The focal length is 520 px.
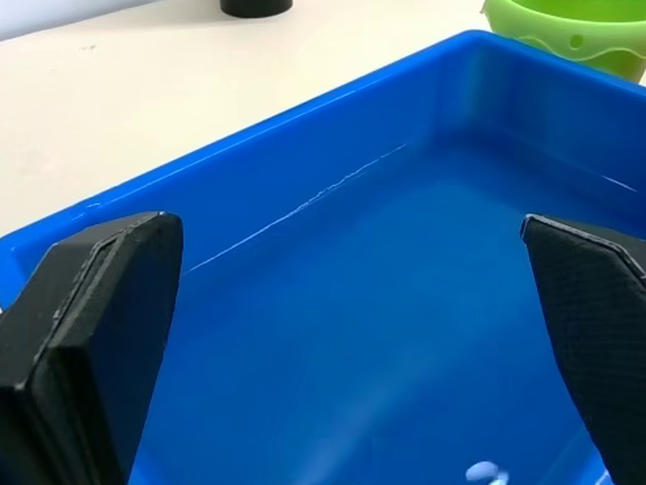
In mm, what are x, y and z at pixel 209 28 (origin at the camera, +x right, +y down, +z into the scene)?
(-114, -214, 513)

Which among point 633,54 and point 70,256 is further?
point 633,54

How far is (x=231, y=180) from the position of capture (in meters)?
0.237

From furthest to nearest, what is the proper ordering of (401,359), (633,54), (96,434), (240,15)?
(240,15)
(633,54)
(401,359)
(96,434)

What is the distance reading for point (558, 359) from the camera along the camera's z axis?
8.9 cm

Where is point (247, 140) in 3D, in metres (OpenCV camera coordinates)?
(-0.035, -0.046, 0.233)

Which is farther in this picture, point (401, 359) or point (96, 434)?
point (401, 359)

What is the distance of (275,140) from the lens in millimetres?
244

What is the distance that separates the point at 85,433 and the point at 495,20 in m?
0.338

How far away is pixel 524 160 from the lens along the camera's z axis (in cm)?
31.2

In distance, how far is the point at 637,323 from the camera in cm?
6.6

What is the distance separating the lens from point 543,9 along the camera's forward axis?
1.185ft

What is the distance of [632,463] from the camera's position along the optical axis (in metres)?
0.068

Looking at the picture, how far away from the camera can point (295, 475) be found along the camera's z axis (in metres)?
0.176

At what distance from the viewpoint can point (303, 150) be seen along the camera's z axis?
258mm

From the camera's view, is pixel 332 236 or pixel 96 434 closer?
pixel 96 434

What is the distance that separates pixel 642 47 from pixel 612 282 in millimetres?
283

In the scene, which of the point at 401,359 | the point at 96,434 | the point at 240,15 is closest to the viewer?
the point at 96,434

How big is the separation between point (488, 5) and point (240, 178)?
0.700 feet

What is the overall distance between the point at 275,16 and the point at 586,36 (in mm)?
333

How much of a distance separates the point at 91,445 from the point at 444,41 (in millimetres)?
301

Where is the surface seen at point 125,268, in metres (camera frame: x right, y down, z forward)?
(-0.027, 0.003, 0.069)

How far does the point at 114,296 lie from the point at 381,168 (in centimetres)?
25.4
